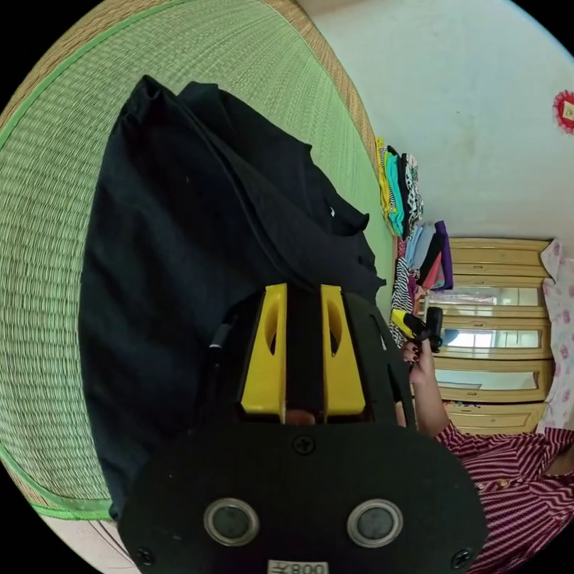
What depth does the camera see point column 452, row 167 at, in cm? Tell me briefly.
The depth is 84.2 cm.
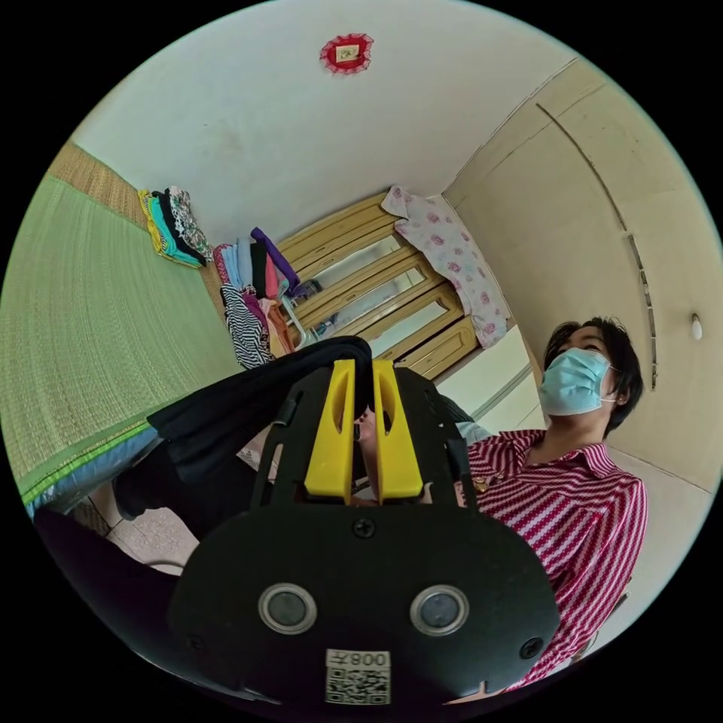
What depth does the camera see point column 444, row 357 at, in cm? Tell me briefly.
The depth is 228.1 cm.
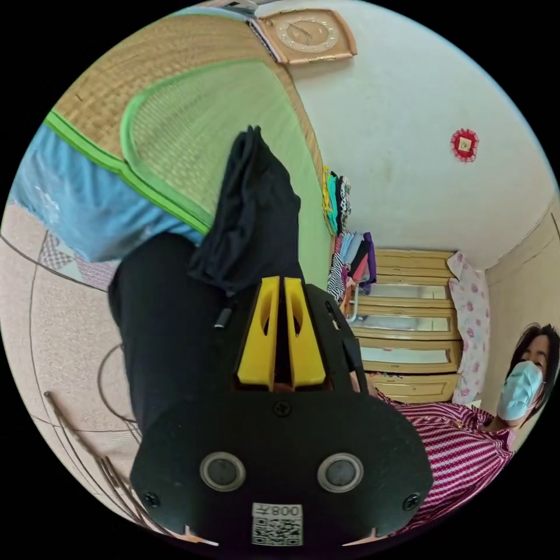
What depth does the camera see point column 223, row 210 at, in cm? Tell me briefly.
The depth is 23.4 cm.
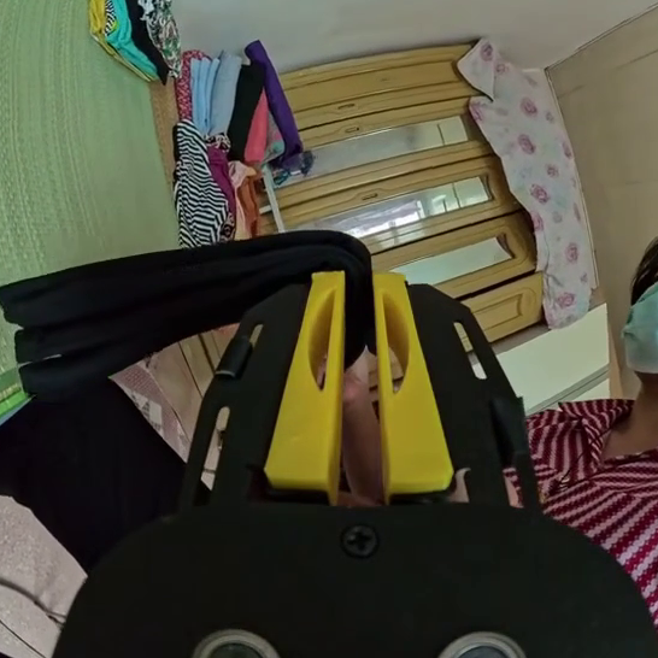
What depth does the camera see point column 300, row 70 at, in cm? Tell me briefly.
The depth is 172.8 cm.
